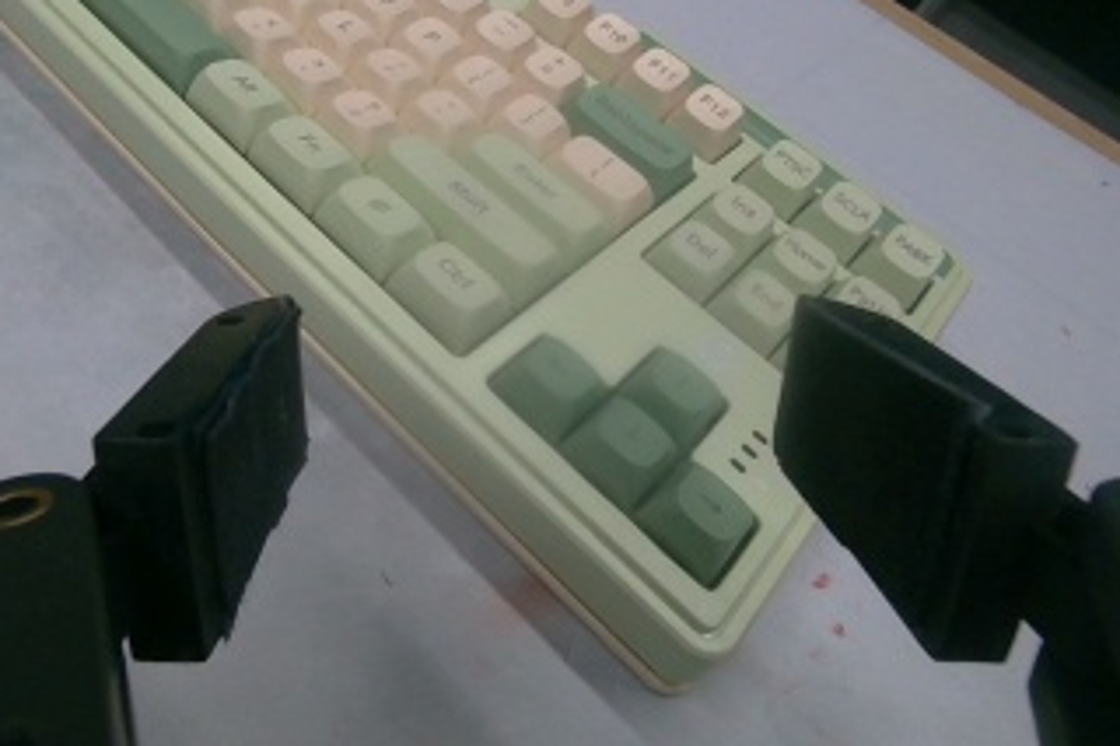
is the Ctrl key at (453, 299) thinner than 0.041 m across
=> yes
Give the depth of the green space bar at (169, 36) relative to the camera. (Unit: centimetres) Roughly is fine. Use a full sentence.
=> Measured from the camera, the green space bar at (169, 36) is 18 cm away.
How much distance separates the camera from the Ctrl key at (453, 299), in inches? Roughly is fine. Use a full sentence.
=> The distance from the camera to the Ctrl key at (453, 299) is 6 in.
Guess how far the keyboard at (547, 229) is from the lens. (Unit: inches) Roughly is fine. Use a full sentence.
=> In camera coordinates, the keyboard at (547, 229) has a depth of 7 in.
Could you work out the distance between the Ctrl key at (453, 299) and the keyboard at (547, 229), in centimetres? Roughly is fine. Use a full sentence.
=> The Ctrl key at (453, 299) and the keyboard at (547, 229) sit about 3 cm from each other.
